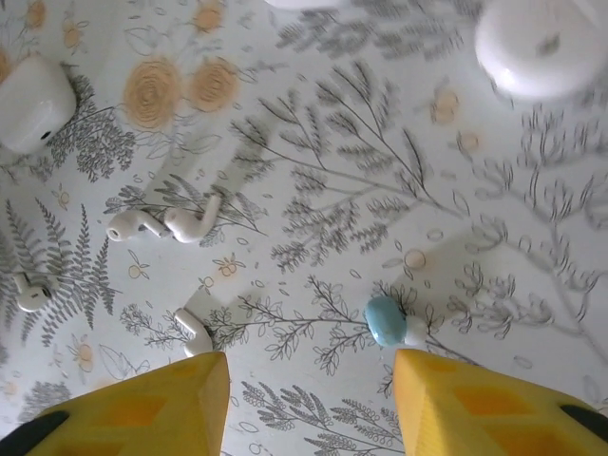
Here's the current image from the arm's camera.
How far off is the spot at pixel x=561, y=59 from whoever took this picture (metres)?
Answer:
about 0.127 metres
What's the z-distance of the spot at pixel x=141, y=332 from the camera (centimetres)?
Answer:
about 21.8 centimetres
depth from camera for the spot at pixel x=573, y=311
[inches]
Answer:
about 5.7 inches
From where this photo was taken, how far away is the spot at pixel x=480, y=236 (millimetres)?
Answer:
about 155 millimetres
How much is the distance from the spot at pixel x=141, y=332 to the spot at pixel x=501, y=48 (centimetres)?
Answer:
about 22.7 centimetres
